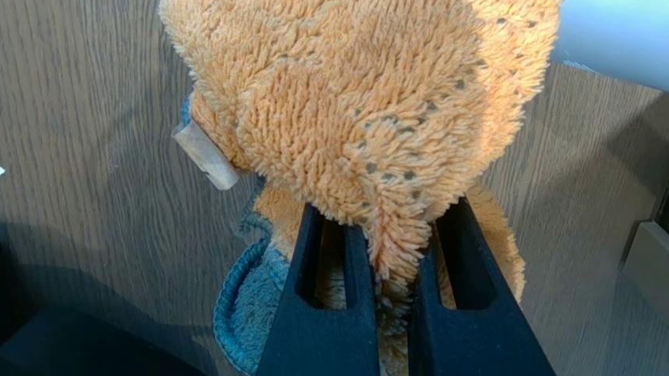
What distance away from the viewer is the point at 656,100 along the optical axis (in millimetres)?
430

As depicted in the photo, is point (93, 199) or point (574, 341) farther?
point (574, 341)

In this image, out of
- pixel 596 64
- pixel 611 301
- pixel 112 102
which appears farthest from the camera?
pixel 611 301

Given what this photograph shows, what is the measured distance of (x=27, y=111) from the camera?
1.353 feet

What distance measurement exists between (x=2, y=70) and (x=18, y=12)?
0.052 metres

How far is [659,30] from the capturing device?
7.55 inches

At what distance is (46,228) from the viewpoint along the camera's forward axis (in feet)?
1.524

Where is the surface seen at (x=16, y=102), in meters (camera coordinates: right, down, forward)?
(-0.267, -0.071, 0.408)

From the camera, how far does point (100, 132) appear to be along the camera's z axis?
1.386 feet

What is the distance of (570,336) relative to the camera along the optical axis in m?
0.550

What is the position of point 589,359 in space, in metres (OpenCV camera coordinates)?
(0.288, 0.195, 0.571)

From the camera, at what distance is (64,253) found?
1.563ft

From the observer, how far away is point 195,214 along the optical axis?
461 millimetres

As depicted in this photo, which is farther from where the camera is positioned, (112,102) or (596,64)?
(112,102)

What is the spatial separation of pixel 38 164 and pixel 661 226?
0.575 metres

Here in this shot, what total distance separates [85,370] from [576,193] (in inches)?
17.88

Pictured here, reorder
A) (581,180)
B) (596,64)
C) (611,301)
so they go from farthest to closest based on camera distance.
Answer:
(611,301)
(581,180)
(596,64)

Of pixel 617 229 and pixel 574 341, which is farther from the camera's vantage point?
pixel 574 341

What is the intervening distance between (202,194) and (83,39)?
160mm

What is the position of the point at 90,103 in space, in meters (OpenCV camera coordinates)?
(-0.206, -0.071, 0.411)

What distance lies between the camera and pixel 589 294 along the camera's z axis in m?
0.523

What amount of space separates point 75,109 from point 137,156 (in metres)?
0.062

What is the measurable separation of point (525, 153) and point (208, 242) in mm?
304
